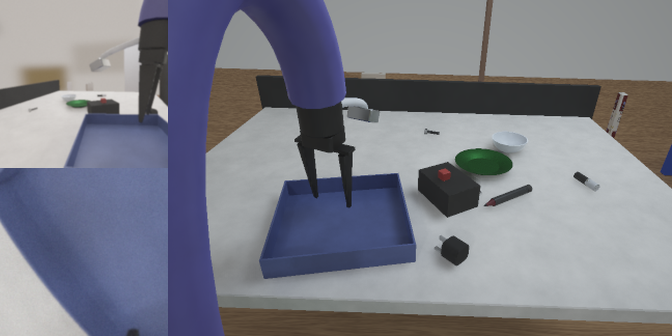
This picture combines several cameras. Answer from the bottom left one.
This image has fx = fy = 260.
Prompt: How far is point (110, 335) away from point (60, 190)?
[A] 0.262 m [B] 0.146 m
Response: B

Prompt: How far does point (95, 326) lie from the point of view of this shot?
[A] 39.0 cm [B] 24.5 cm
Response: B

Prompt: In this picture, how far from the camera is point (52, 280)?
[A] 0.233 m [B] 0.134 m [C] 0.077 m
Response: A

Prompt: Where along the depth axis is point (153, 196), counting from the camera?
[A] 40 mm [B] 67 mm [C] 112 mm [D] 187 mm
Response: D

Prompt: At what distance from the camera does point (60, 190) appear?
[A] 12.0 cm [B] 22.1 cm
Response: B

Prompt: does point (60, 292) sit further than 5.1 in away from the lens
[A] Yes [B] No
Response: A

